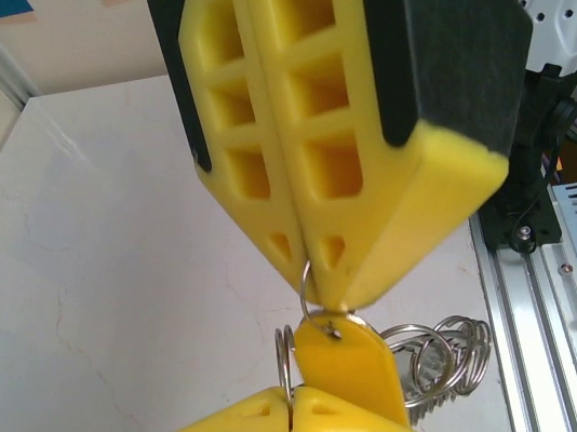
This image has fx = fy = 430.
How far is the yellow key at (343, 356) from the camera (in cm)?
8.4
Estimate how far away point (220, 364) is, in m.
0.43
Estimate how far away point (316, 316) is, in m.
0.08
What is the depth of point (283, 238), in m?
0.08
